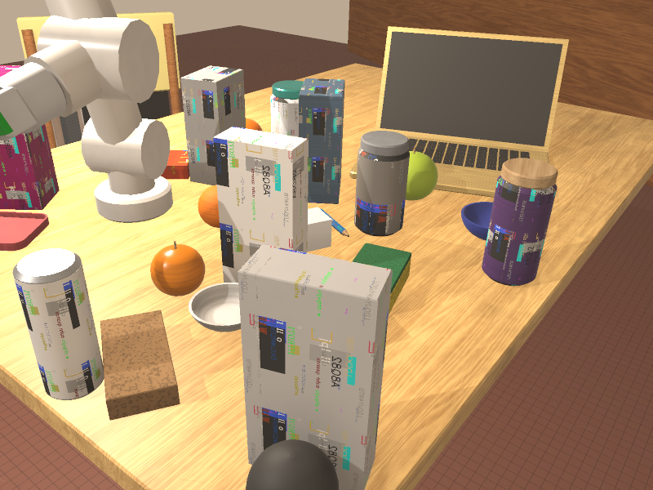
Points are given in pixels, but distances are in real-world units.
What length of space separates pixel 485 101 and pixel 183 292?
2.377 ft

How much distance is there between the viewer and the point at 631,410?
1555mm

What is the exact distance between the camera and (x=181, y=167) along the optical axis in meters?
0.97

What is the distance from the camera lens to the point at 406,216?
2.912ft

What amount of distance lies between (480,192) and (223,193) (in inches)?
18.73

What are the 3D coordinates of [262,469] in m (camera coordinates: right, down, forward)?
(-0.044, 0.154, 0.407)

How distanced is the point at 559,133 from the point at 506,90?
0.21 metres

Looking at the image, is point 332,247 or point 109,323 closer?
point 109,323

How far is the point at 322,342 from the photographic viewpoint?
1.301 ft

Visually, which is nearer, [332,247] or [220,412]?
[220,412]

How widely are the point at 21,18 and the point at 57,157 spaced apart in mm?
785

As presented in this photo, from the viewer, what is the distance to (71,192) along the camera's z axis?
3.051 ft

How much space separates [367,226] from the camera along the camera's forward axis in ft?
2.69

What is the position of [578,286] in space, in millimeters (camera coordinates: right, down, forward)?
(883, 145, 2073)

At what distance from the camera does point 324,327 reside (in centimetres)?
39.0

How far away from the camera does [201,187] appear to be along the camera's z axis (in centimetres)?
95.9

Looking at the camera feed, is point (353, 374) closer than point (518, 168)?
Yes
